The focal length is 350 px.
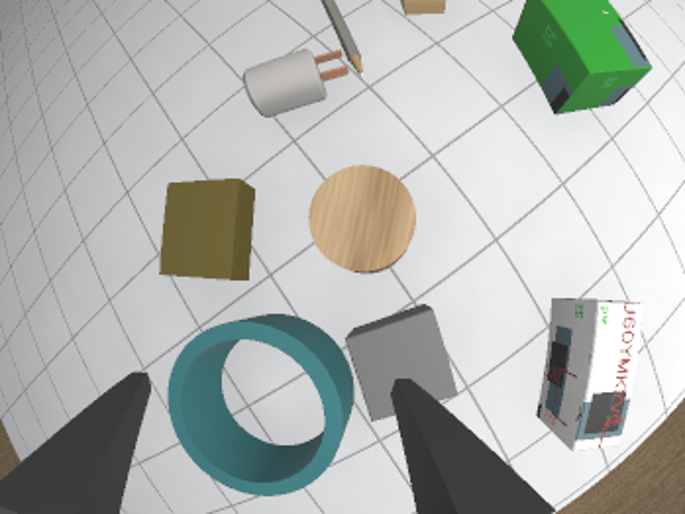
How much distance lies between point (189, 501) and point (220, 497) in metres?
0.03

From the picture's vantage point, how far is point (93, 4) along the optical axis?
0.26 m

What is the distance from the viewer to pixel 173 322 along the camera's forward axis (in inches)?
8.28

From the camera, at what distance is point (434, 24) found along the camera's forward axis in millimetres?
202

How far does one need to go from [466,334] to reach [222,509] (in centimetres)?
20.4

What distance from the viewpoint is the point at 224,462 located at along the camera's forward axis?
0.16m

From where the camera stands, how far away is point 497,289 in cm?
18.6

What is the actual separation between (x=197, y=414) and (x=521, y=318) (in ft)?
0.62

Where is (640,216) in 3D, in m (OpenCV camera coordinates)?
(0.199, -0.029, 0.174)

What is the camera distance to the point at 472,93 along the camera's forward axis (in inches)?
7.70

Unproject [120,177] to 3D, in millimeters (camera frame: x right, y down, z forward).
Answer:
(-167, -64, 226)

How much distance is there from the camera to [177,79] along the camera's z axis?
0.23 m

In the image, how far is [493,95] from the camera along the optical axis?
0.635 ft

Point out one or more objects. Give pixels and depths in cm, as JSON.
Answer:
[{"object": "cube", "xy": [399, 358], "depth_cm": 15.0}, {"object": "block", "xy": [209, 230], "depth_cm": 18.5}, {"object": "box", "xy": [589, 369], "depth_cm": 12.8}, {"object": "pencil", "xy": [336, 20], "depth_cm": 20.2}, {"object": "plug", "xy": [289, 81], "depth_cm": 17.6}, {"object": "cylinder", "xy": [362, 218], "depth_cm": 16.6}]
